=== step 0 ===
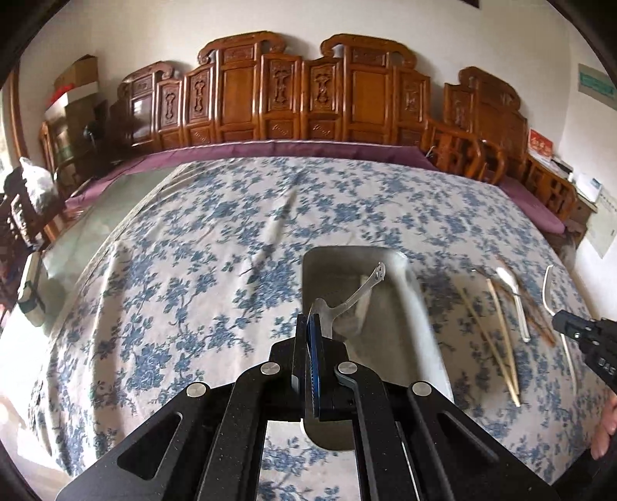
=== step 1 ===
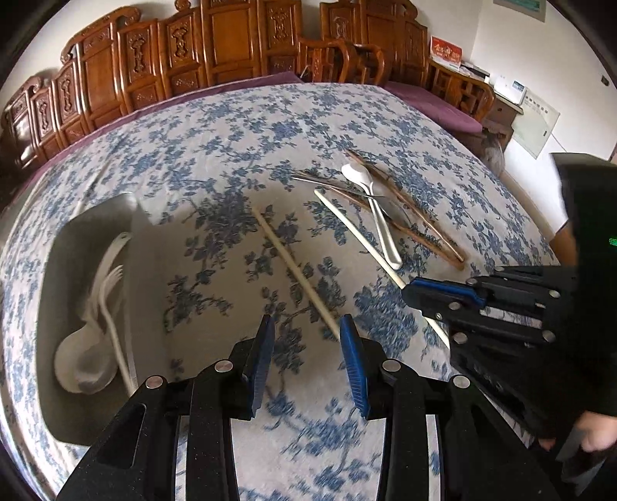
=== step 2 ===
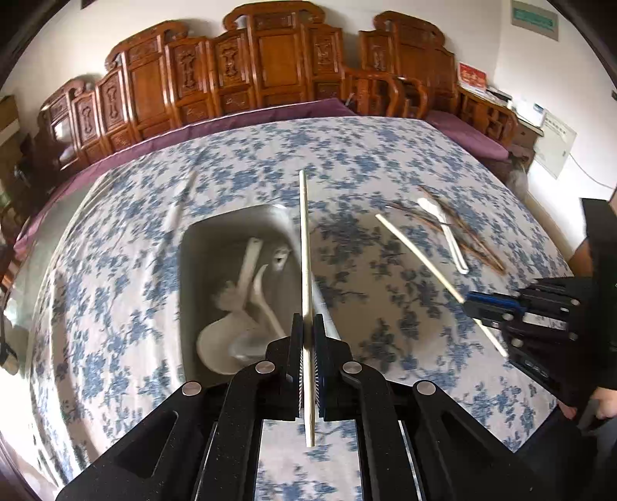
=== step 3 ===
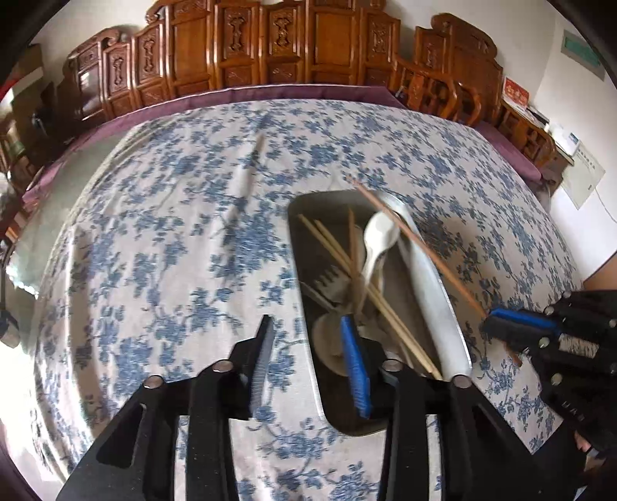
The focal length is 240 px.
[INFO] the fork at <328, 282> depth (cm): 22
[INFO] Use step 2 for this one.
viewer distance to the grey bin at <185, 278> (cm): 21
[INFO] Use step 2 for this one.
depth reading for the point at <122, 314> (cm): 23
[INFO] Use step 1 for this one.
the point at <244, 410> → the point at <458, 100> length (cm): 150
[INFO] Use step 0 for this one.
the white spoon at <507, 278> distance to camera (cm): 29
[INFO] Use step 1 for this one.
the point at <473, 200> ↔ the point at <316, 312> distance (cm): 27
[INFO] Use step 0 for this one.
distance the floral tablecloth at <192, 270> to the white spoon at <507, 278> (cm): 50
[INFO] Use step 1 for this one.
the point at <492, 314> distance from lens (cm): 18
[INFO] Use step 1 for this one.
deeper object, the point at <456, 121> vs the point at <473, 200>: point at <456, 121>
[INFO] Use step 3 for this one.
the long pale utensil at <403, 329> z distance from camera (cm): 19
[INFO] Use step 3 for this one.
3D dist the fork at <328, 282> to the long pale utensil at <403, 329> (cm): 8
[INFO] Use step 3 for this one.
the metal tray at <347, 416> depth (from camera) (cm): 14
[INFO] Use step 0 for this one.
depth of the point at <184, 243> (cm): 35
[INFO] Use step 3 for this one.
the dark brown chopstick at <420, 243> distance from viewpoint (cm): 20
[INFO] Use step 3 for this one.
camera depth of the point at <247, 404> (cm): 7
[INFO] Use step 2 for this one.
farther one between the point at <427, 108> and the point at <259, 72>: point at <259, 72>
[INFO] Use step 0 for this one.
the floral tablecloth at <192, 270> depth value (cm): 31
